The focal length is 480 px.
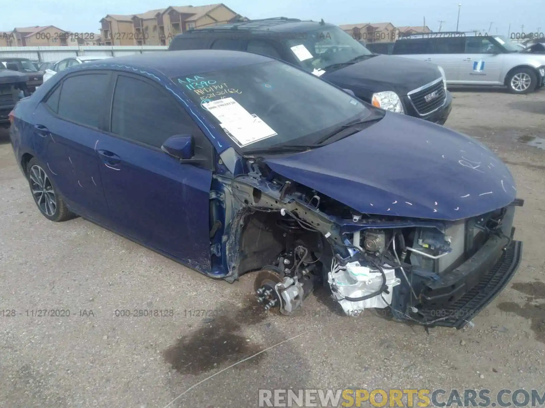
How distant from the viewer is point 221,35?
741 cm

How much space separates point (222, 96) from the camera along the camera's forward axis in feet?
11.3

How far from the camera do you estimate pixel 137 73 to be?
3657mm

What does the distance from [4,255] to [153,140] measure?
2090mm

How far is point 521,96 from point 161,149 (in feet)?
38.4

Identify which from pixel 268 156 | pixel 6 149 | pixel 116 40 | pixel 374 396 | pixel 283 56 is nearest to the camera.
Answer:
pixel 374 396

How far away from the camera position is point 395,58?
7392mm

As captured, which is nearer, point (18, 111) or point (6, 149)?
point (18, 111)

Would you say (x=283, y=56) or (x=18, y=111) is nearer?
(x=18, y=111)

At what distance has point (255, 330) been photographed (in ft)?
10.4

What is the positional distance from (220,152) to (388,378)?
167cm

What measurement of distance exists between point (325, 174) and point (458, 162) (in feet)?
3.01

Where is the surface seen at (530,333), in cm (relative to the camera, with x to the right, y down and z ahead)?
(157, 79, 298)

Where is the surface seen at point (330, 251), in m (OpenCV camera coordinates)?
(0.36, 0.29, 3.01)

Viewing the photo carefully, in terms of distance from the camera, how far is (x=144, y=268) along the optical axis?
4059mm

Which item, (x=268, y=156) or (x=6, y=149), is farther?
(x=6, y=149)

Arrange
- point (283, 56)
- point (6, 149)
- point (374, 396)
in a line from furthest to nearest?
1. point (6, 149)
2. point (283, 56)
3. point (374, 396)

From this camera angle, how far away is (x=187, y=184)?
10.5ft

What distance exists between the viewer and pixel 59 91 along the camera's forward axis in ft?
14.6

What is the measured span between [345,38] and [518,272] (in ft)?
17.1

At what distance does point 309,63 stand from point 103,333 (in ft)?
15.8

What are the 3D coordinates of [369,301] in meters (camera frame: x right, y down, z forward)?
(0.56, 0.57, 2.81)

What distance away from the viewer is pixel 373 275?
270cm
